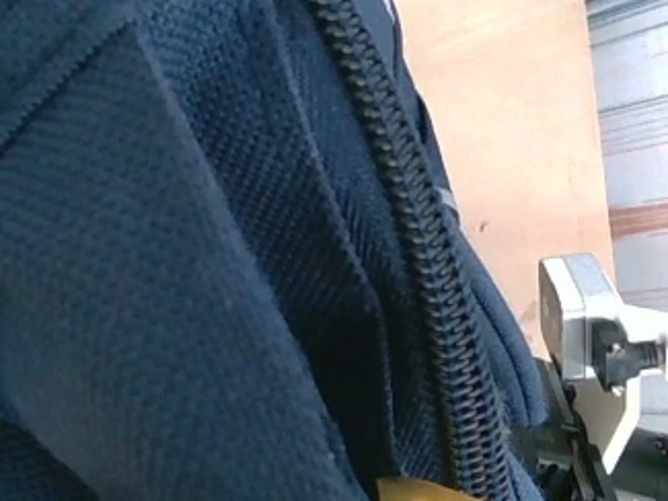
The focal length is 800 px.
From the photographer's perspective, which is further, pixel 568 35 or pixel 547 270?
pixel 568 35

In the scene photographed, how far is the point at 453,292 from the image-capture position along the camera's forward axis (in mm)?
86

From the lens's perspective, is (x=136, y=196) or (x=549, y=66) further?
(x=549, y=66)

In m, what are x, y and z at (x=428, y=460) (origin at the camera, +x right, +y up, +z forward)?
(0.011, -0.024, 0.092)

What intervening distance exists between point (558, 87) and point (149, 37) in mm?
696

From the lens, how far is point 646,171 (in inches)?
31.49

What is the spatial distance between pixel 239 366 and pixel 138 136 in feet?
0.067

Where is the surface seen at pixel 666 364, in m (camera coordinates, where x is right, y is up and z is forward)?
(0.129, -0.044, 0.312)

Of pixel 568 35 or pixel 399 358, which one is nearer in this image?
pixel 399 358

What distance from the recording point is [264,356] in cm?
6.3

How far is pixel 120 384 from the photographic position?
0.213 ft

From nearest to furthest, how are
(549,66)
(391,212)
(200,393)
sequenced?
(200,393), (391,212), (549,66)

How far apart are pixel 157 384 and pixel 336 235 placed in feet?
0.082

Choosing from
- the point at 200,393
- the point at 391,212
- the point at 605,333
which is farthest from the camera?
the point at 605,333

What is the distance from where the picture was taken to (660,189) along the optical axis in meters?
0.788

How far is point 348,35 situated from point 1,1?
32mm

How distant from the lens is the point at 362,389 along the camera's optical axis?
8.8cm

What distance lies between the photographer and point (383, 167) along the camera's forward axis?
0.267ft

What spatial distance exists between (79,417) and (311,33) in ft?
0.136

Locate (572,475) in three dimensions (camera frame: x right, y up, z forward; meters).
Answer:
(0.095, -0.090, 0.322)

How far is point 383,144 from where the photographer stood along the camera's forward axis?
8.1cm

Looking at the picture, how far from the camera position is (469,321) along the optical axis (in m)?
0.088
